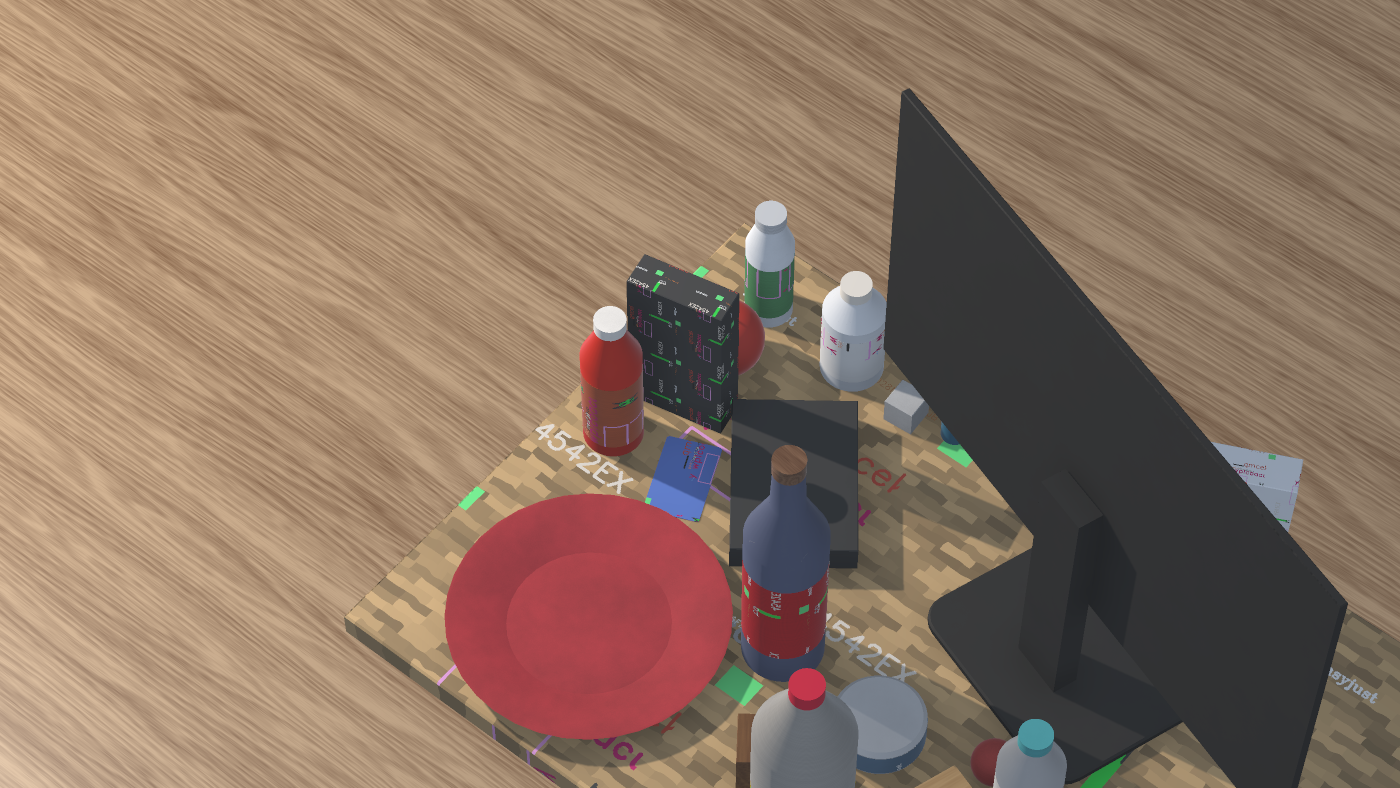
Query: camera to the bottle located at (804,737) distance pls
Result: Approx. 9.7 ft
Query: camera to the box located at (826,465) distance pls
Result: Approx. 11.1 ft
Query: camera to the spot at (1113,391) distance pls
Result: Approx. 9.7 ft
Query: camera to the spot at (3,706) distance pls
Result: Approx. 13.4 ft
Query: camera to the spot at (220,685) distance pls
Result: Approx. 13.4 ft
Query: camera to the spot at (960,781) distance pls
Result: Approx. 10.5 ft
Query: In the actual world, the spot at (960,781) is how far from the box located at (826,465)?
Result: Approx. 1.2 ft
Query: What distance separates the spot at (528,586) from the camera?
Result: Approx. 11.0 ft
